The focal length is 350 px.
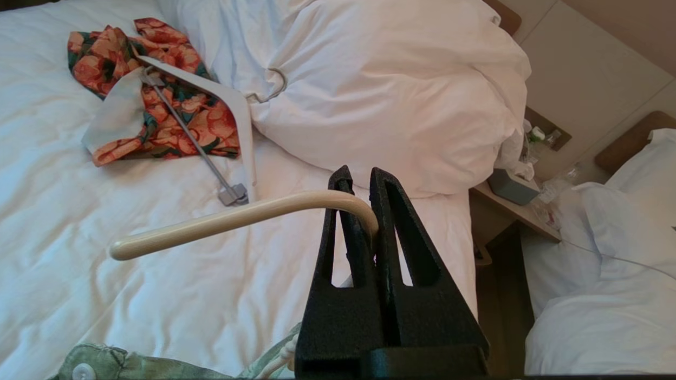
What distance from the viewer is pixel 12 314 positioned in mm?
387

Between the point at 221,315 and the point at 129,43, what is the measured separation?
0.598 meters

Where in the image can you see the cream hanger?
(223, 221)

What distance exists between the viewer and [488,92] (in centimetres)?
89.8

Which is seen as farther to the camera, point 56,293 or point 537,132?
point 537,132

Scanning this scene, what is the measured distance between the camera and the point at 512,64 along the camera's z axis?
98.5 centimetres

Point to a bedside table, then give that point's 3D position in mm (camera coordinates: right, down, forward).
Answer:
[515, 207], at (690, 69, 1351)

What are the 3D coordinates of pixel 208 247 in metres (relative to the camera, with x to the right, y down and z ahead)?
(-0.208, 0.092, 0.560)

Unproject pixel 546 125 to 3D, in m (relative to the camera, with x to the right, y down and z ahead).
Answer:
(0.913, -0.283, 1.522)

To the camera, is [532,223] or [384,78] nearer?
[384,78]

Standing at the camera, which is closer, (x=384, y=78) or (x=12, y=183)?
(x=12, y=183)

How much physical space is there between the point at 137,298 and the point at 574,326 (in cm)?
104.2

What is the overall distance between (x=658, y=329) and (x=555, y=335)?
22.5cm

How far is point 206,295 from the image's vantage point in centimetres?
50.1

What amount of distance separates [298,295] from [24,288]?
0.349 m

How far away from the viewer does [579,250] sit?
1.229 metres

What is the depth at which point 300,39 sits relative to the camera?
73.6 centimetres

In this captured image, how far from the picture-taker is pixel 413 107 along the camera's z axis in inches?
30.18

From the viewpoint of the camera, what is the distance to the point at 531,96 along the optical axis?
1.477 meters
